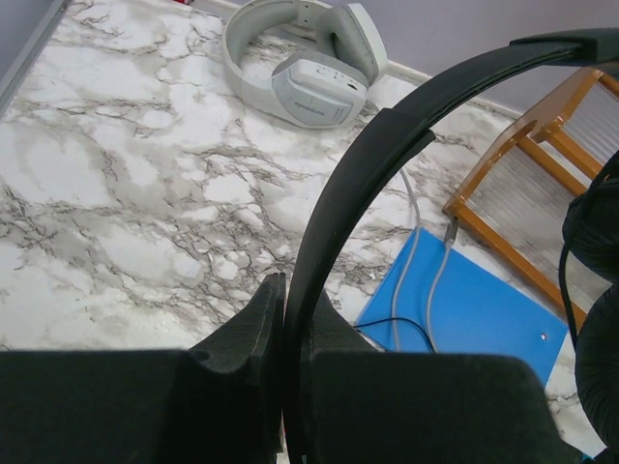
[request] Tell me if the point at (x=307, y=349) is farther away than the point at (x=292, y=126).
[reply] no
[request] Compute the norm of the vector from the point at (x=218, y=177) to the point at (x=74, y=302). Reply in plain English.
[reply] The distance of the point at (x=218, y=177) from the point at (x=74, y=302) is about 204 millimetres.
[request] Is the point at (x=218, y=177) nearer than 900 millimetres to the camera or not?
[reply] yes
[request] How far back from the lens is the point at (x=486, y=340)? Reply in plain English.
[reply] The depth of the point at (x=486, y=340) is 452 millimetres.
